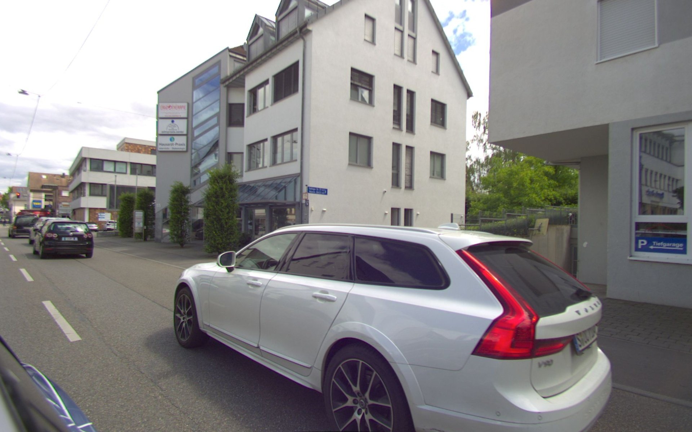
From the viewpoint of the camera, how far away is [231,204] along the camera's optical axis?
52.2ft

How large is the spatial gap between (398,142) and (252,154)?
347 inches

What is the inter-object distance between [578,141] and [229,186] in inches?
512

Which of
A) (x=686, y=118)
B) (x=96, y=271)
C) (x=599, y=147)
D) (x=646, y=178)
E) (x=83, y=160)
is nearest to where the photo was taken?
(x=686, y=118)

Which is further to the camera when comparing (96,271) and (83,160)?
(83,160)

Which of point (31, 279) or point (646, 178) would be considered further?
point (31, 279)

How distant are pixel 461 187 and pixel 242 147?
49.1ft

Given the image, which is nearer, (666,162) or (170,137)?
(666,162)

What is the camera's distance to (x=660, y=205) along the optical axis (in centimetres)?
729

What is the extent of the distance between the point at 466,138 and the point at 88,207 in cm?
5425

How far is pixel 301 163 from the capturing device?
54.7 ft

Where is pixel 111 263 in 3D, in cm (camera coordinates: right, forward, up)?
(-859, 1349, -178)

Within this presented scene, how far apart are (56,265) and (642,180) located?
1667cm

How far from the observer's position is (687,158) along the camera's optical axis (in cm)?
683

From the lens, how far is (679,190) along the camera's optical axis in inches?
273

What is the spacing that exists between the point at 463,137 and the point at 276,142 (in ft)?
42.5

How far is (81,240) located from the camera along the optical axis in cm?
1431

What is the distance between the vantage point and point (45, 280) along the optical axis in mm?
8975

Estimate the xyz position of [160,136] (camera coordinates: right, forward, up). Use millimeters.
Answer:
(-12089, 24129, 5108)

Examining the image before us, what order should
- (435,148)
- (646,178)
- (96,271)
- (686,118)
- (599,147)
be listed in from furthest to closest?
1. (435,148)
2. (96,271)
3. (599,147)
4. (646,178)
5. (686,118)

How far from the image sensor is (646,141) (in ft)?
24.2

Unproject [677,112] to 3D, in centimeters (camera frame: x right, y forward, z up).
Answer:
(640, 684, 190)

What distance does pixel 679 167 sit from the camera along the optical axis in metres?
6.91
